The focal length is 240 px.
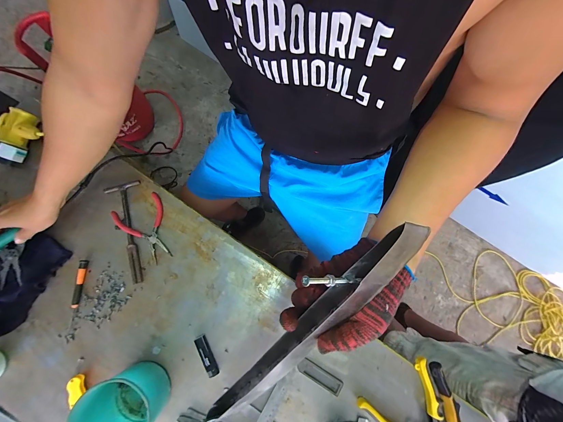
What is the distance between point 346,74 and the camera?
267 mm

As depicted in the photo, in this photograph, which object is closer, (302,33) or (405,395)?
(302,33)

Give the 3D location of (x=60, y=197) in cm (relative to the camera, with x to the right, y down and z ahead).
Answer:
(-41.2, -2.5, 44.7)

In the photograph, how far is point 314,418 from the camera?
18.57 inches

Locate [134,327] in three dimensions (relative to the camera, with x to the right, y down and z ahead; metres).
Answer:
(-0.305, 0.242, 0.499)

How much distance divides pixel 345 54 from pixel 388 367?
22.14 inches

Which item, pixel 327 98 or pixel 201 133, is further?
pixel 201 133

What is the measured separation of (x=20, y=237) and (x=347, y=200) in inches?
25.83

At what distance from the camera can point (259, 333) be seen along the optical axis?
0.499 meters

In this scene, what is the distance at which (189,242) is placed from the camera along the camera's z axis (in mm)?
531

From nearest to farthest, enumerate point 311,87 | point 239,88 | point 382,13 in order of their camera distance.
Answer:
point 382,13
point 311,87
point 239,88

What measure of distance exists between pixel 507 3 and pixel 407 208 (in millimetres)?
182

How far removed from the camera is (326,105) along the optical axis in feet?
1.073

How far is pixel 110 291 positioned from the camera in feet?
1.660

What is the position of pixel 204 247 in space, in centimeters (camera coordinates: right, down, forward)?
(-17.0, 8.0, 52.8)

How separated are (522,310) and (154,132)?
7.226ft

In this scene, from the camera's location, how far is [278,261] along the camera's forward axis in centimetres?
125.3

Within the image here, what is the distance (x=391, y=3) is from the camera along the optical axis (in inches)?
7.07

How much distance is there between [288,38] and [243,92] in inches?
6.88

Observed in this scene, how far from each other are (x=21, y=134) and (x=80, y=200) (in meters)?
0.197

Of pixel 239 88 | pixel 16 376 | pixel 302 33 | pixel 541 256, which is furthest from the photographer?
pixel 541 256

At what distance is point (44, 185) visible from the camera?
41.3 cm
